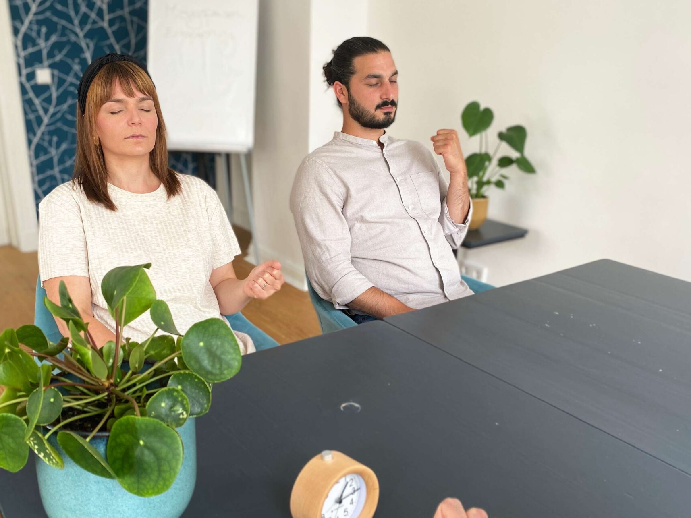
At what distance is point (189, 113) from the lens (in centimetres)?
391

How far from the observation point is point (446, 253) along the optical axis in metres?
2.11

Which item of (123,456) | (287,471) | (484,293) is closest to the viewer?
(123,456)

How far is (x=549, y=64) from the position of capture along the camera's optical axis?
277 centimetres

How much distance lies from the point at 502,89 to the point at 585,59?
41cm

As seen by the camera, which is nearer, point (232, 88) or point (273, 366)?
point (273, 366)

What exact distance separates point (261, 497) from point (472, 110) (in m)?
2.31

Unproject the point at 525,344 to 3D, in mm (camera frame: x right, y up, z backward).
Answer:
(370, -175, -1371)

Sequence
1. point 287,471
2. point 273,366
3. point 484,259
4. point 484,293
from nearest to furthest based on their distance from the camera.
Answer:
1. point 287,471
2. point 273,366
3. point 484,293
4. point 484,259

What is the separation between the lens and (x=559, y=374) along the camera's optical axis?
1.24 m

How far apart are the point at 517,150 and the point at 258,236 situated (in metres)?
2.01

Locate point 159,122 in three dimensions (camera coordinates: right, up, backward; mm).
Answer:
(-453, 334, -1620)

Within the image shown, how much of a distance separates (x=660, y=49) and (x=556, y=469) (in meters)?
2.00

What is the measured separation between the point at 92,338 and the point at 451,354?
762mm

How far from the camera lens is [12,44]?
4098mm

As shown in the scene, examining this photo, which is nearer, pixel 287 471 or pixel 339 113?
pixel 287 471

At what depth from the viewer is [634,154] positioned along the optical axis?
2.56m

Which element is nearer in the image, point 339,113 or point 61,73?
point 339,113

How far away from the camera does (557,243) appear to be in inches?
114

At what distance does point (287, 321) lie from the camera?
3426 mm

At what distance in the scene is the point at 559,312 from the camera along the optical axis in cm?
156

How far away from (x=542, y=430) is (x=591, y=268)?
99 cm

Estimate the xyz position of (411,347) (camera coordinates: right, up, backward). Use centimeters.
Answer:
(13, -18, -132)
